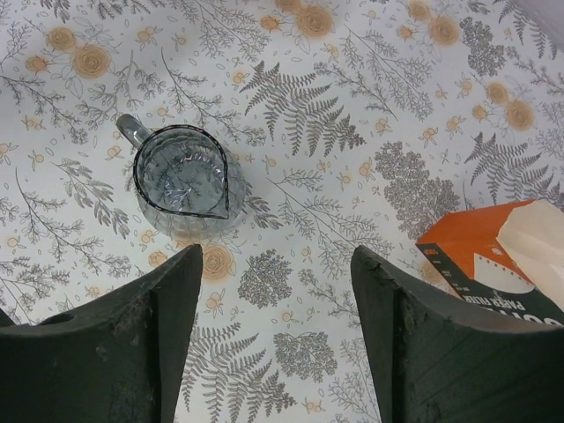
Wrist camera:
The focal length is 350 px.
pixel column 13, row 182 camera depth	35cm
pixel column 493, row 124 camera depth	44cm
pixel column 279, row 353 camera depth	37cm
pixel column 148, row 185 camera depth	37cm
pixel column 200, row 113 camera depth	39cm
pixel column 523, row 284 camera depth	29cm
